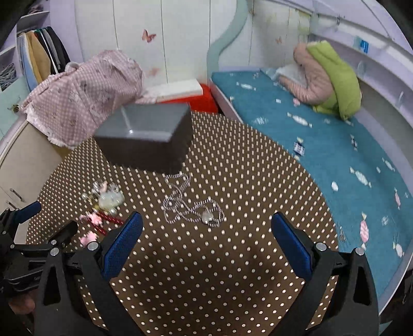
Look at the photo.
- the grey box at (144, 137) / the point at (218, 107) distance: 120.4 cm
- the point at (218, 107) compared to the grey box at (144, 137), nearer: the grey box at (144, 137)
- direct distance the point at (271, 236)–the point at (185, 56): 147.3 cm
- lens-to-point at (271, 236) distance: 17.2 cm
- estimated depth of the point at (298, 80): 95.6 cm
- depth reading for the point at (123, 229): 8.3 cm
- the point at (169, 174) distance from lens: 23.7 cm
